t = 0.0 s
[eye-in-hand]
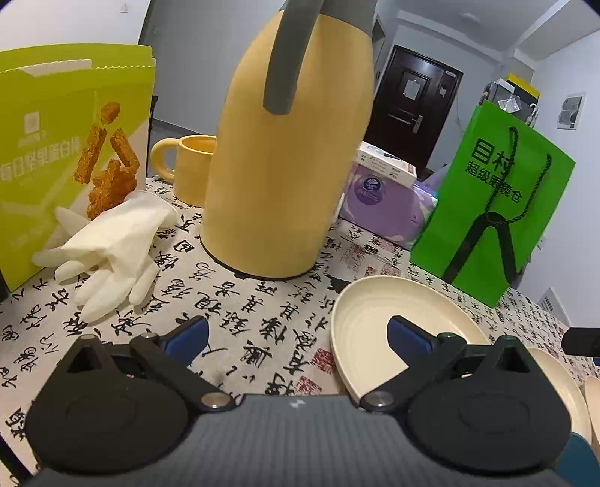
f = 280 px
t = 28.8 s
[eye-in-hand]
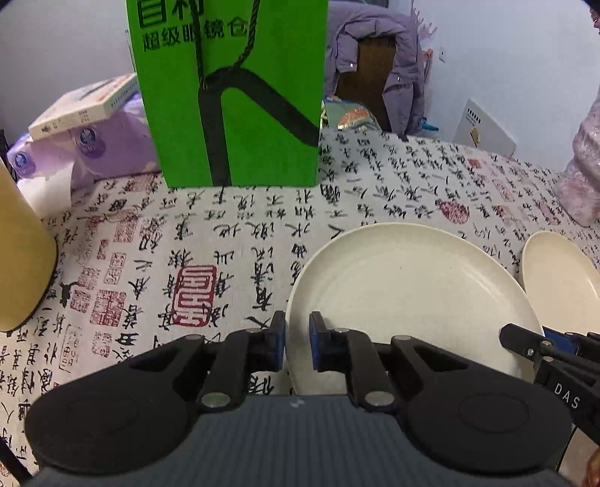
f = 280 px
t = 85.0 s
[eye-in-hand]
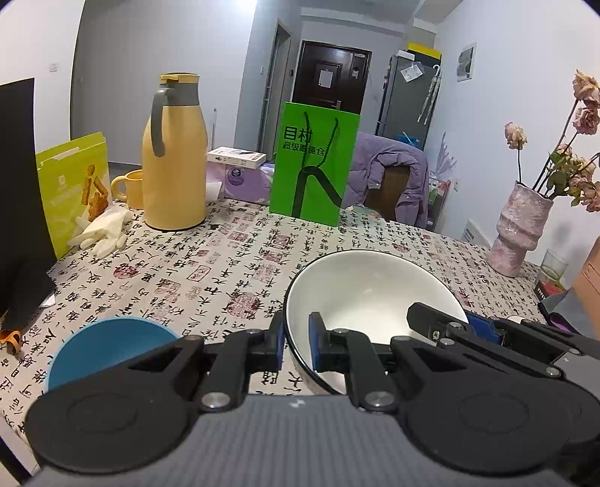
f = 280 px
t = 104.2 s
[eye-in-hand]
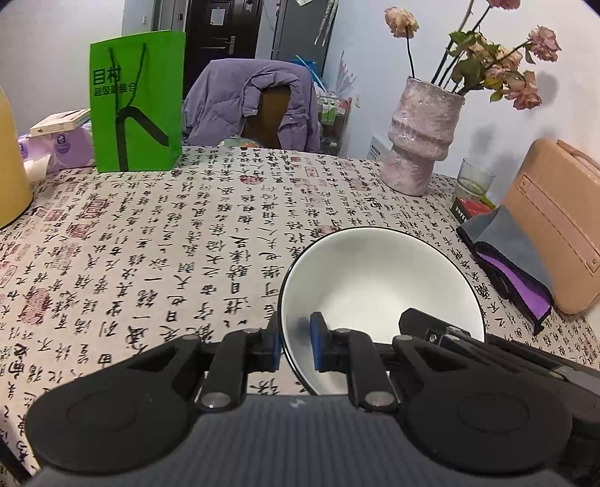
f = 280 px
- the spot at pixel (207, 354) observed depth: 9 cm
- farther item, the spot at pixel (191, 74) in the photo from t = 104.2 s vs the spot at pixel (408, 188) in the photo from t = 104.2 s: the spot at pixel (191, 74) in the photo from t = 104.2 s
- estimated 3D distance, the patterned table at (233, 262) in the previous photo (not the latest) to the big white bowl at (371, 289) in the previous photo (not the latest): 34 cm
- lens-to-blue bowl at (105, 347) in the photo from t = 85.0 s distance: 23 cm
